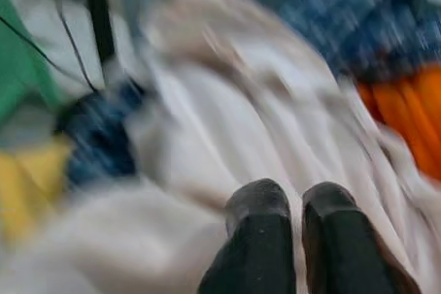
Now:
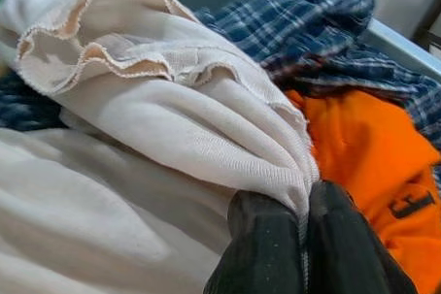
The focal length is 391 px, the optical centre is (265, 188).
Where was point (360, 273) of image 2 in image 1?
on the gripper
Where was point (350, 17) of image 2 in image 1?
out of view
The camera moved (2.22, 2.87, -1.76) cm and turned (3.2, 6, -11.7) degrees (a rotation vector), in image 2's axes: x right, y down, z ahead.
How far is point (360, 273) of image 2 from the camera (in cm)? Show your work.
In image 1: it moves with the camera, so can't triangulate
Depth by eye ≈ 6.3 cm
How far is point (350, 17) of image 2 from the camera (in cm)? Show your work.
In image 1: out of view, so can't triangulate
Depth by eye ≈ 25.2 cm
